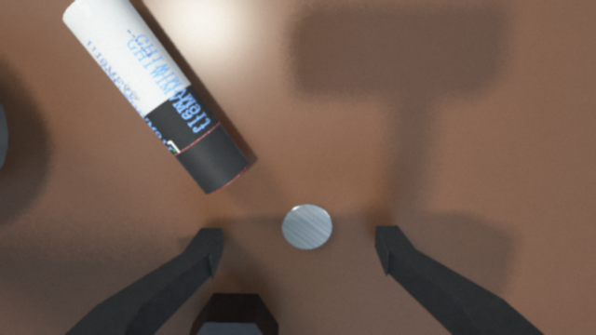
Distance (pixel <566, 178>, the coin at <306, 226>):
10.1 cm.
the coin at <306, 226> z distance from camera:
13.8 cm.
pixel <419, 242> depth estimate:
14.4 cm.
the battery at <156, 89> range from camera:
10.4 cm.
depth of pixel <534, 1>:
11.6 cm.
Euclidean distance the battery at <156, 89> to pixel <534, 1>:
12.2 cm.
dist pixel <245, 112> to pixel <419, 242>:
8.6 cm.
